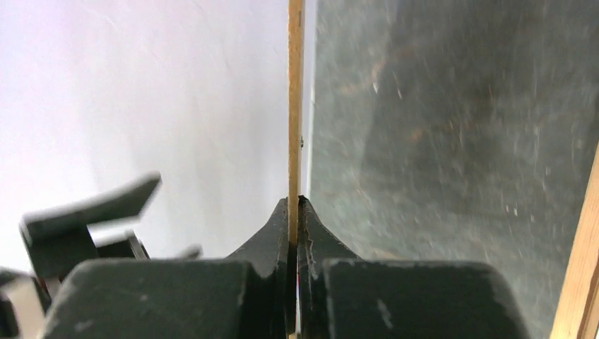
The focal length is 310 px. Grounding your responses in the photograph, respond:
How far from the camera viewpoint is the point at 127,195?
12.16 inches

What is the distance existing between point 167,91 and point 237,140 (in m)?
0.162

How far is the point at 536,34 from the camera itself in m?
0.238

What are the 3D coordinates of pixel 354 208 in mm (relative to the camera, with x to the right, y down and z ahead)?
(92, 62, 500)

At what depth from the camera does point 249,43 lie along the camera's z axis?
0.588 m

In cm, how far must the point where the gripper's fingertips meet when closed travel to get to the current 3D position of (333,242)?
6.1

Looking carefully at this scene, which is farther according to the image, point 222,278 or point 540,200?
point 540,200

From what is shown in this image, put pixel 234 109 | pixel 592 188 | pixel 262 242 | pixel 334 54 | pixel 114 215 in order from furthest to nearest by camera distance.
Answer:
pixel 234 109, pixel 334 54, pixel 114 215, pixel 592 188, pixel 262 242

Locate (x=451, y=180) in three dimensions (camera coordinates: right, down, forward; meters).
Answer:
(0.163, 0.010, 0.324)

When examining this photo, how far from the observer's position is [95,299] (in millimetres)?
31

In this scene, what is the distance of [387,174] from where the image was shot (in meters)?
0.418

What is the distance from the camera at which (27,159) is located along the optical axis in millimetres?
502

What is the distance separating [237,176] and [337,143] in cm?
25.1

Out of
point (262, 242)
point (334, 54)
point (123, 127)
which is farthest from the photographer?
point (123, 127)

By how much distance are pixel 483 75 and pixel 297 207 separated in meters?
0.254

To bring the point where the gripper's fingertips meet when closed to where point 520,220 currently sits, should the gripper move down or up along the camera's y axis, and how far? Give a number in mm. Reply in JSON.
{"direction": "down", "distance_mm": 27}

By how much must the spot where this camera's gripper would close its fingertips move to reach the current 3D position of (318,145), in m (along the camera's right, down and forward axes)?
(0.041, -0.065, 0.444)

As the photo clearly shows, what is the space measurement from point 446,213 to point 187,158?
1.566 feet

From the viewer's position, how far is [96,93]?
1.681ft

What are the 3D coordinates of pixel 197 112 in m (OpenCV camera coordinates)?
(-0.194, -0.112, 0.589)

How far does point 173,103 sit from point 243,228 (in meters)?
0.318

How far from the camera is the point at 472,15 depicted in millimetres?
282

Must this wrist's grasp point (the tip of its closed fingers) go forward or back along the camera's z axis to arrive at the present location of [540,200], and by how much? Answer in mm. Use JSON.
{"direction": "forward", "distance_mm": 98}

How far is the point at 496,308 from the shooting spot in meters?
0.030

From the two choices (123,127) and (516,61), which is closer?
(516,61)

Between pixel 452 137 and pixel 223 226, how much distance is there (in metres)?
0.525

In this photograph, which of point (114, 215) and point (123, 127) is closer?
point (114, 215)
